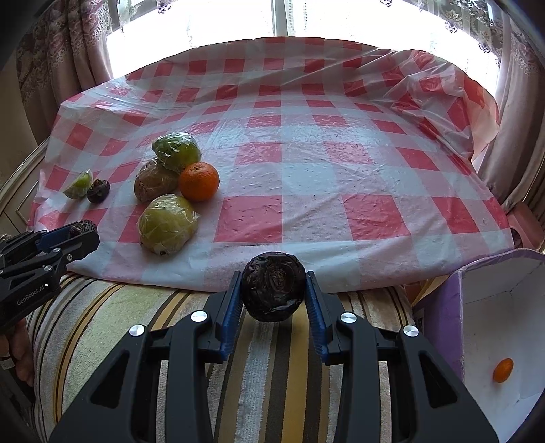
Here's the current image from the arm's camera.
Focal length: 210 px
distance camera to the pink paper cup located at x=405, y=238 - Pink paper cup not visible
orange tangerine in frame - True
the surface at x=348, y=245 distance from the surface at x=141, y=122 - 52 cm
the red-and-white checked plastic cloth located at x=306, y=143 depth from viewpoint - 26 cm
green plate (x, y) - Not in the image
